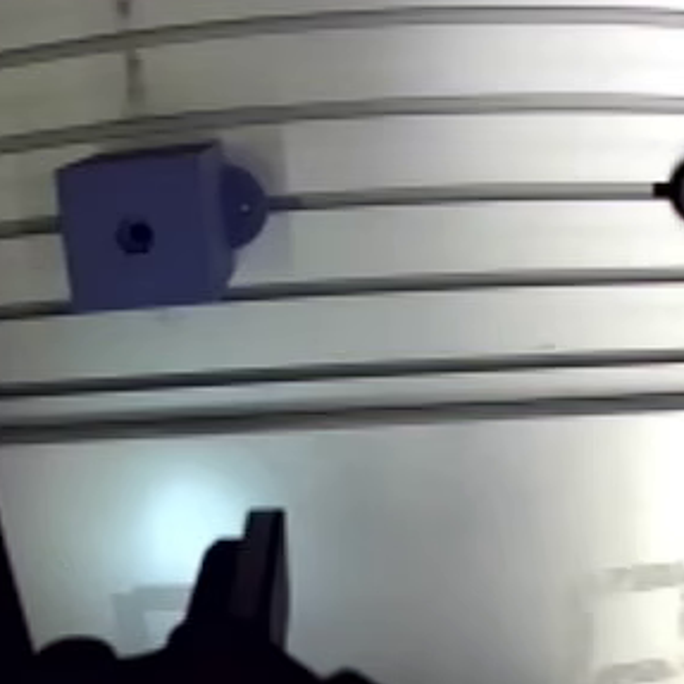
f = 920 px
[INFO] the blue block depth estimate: 16.8 inches.
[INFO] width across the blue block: 3.0 inches.
